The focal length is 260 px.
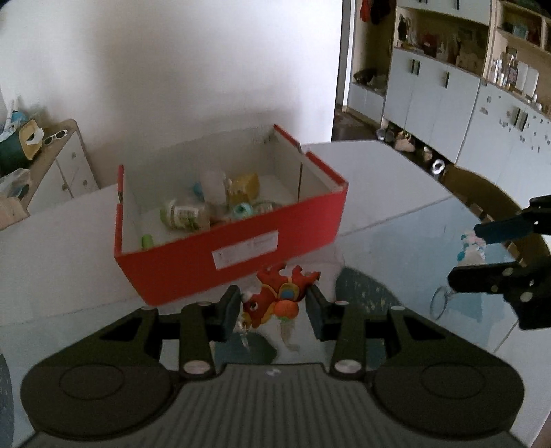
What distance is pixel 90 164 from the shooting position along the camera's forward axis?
944 millimetres

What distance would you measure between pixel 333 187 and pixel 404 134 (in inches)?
92.35

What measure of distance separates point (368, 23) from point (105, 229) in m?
3.08

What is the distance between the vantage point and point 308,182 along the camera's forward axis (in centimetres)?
37.4

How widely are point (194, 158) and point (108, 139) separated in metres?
0.83

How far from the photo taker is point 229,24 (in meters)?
0.79

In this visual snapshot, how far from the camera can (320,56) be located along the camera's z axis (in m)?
1.02

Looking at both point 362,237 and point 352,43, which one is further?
point 352,43

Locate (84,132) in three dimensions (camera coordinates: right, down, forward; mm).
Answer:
(-817, -415, 844)

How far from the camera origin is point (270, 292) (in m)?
0.14

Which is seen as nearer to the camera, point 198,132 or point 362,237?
point 362,237

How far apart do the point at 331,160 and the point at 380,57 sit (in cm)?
263.6

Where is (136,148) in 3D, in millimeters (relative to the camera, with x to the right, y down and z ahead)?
(-615, -360, 1005)

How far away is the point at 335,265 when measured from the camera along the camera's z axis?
13.37 inches

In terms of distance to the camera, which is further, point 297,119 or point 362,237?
point 297,119

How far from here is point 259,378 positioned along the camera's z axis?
0.05 meters

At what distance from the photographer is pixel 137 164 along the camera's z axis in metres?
0.36

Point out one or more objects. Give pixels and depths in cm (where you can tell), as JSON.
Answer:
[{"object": "red cardboard box", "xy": [241, 255], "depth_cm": 29.1}, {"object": "glass tabletop", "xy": [396, 238]}, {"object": "wooden chair", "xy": [482, 193], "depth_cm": 47.2}, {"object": "small jar", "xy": [184, 215], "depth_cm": 35.5}, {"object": "yellow toy", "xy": [243, 188], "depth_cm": 38.2}]
